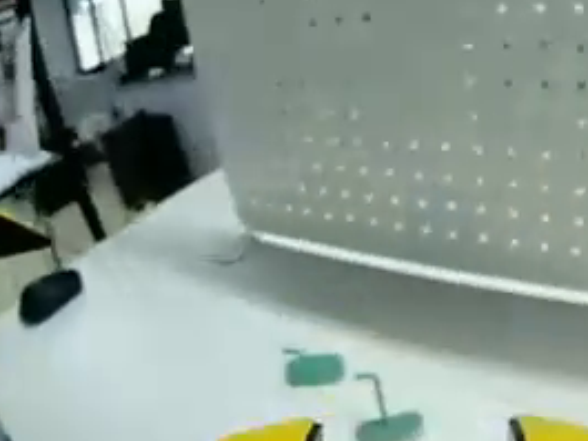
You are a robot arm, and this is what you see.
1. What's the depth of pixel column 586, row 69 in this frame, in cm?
23.8 centimeters
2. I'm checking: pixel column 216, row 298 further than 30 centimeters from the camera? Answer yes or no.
Yes
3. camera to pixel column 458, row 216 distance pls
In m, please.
0.359 meters
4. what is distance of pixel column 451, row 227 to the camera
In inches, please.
14.5 inches
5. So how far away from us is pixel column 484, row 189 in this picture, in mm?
330 millimeters
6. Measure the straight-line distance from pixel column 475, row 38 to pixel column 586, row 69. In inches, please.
3.0 inches
